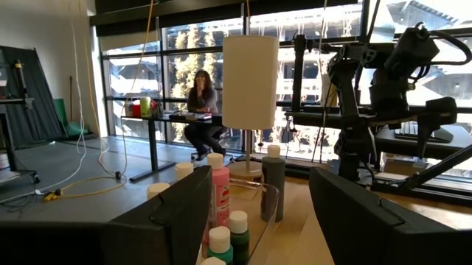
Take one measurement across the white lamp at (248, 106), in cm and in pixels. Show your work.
Physical size ≈ 14.7 cm
Endpoints: (223, 106), (275, 106)
Apparent size = 275 - 223 = 52 px
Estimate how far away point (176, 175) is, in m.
0.35
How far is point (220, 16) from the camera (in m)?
3.42
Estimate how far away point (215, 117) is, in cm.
223.6
